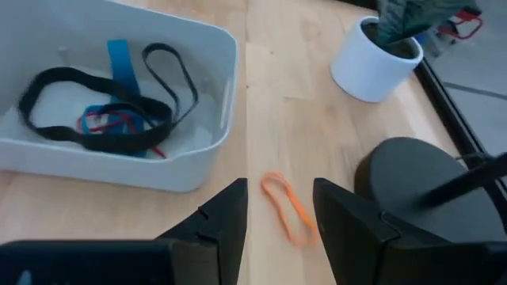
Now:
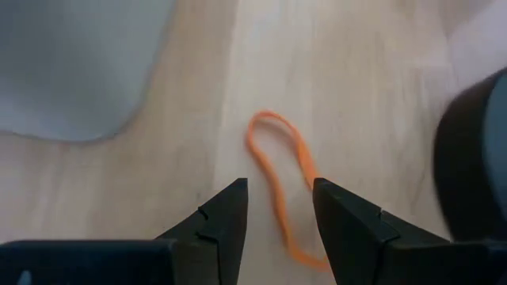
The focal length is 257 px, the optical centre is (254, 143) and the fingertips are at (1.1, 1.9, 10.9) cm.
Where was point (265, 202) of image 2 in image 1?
[275, 217]
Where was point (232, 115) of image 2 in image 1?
[253, 176]
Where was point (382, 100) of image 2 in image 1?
[326, 163]
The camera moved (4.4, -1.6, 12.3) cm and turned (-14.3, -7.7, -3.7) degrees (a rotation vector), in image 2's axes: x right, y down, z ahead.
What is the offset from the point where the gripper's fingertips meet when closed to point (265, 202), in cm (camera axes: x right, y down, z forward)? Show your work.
Match in image 1: (275, 217)
Lens distortion: small
With the camera's turn undone = (275, 217) rotated by (14.3, 7.7, 3.7) degrees = (306, 154)
Disparity in y = 154 - 202 = -48 px
Pixels from centre = 154 - 143 = 11 px
Depth = (focal length × move down - pixels from centre × move ahead) / disparity = (257 × (-1.6) - 11 × 12.3) / (-48) = (-411.2 - 135.3) / (-48) = -546.5 / (-48) = 11.4 cm
Right of the camera = (x - centre x) × depth / focal length = (265 - 254) × 11.4 / 257 = 0.5 cm
Down from the camera = (y - centre y) × depth / focal length = (202 - 143) × 11.4 / 257 = 2.6 cm
From the fingertips = (right, down, depth) - fingertips = (0.5, 2.6, 11.4) - (1.1, 1.9, 10.9) = (-0.6, 0.7, 0.5) cm
Would the fingertips close on that exact spot? yes
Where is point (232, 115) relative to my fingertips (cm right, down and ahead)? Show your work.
Match in image 1: (253, 176)
Lens distortion: small
With the camera's turn undone = (253, 176) rotated by (14.3, 7.7, 3.7) degrees = (288, 112)
Disparity in x = 288 - 232 = 56 px
Pixels from centre = 288 - 254 = 34 px
Depth = (focal length × move right - pixels from centre × move ahead) / disparity = (257 × 4.4 - 34 × 12.3) / 56 = (1130.8 - 418.2) / 56 = 712.6 / 56 = 12.7 cm
Right of the camera = (x - centre x) × depth / focal length = (232 - 254) × 12.7 / 257 = -1.1 cm
Down from the camera = (y - centre y) × depth / focal length = (115 - 143) × 12.7 / 257 = -1.4 cm
From the fingertips = (right, down, depth) - fingertips = (-1.1, -1.4, 12.7) - (1.1, 1.9, 10.9) = (-2.2, -3.3, 1.8) cm
Would the fingertips close on that exact spot? no
